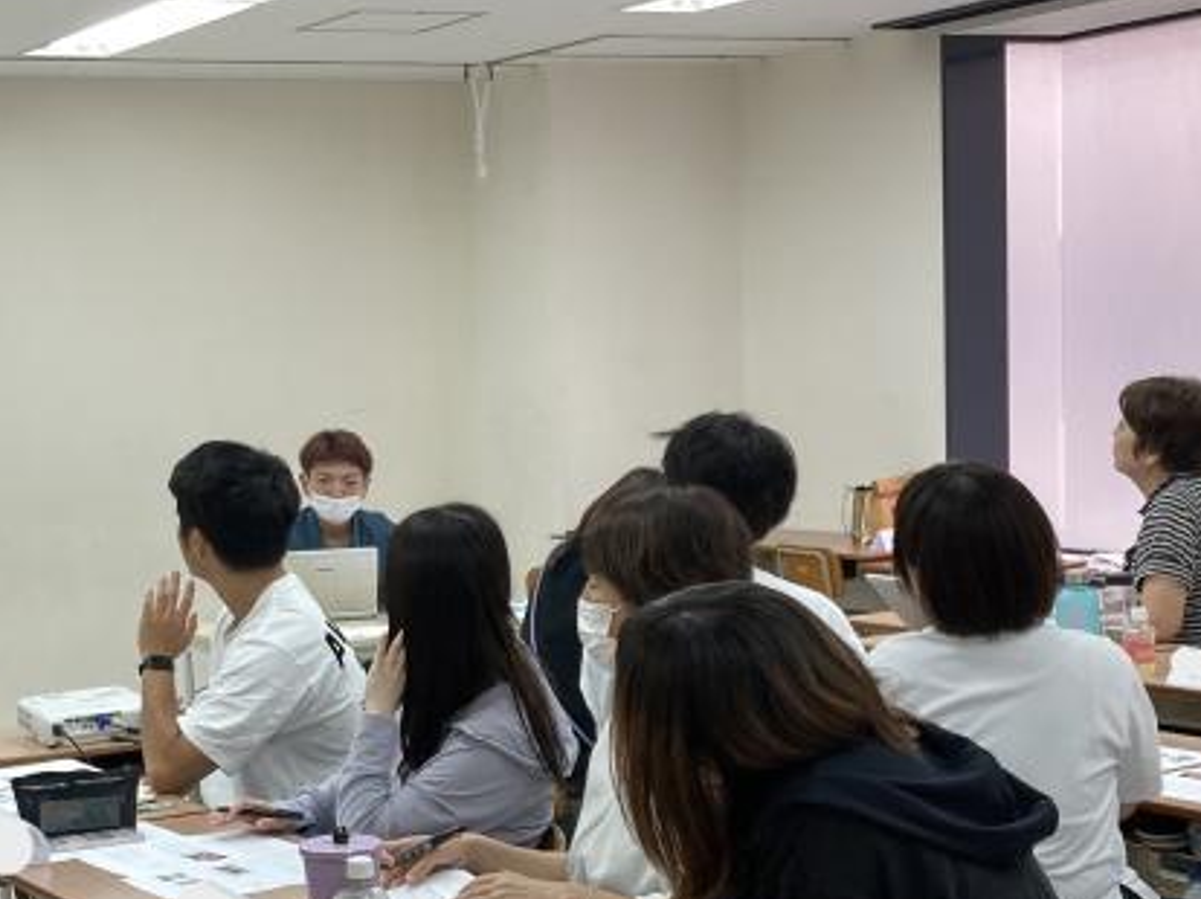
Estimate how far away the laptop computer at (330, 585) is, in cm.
551.2
